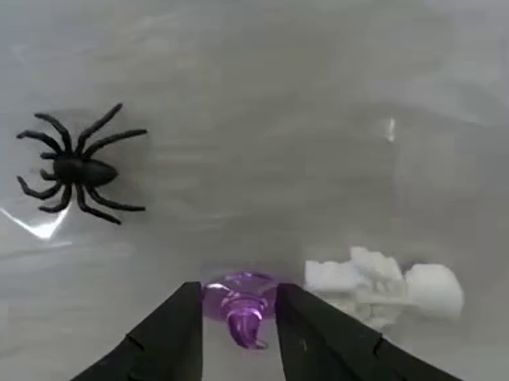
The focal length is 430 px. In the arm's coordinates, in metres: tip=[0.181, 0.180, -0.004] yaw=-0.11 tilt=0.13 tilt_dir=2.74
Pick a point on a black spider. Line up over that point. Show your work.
Black spider: at (80, 171)
Spot straight below the gripper: (243, 302)
Gap right in the image ≈ -0.040 m
Gap up in the image ≈ 0.033 m
Image right, in the arm's axes = (cos(yaw), sin(yaw)) = (cos(-0.11), sin(-0.11)) = (0.994, -0.110)
Image up, in the arm's axes = (-sin(yaw), cos(yaw)) = (0.110, 0.994)
Move = gap right × image right + gap up × image up = -0.040 × (0.994, -0.110) + 0.033 × (0.110, 0.994) = (-0.036, 0.037) m
Goal = tip + move = (0.181, 0.180) + (-0.036, 0.037) = (0.145, 0.217) m
Distance to move = √((-0.036)² + 0.037²) = 0.052 m
Lined up before moving (within 0.02 m)? 0.052 ≥ 0.02, so no
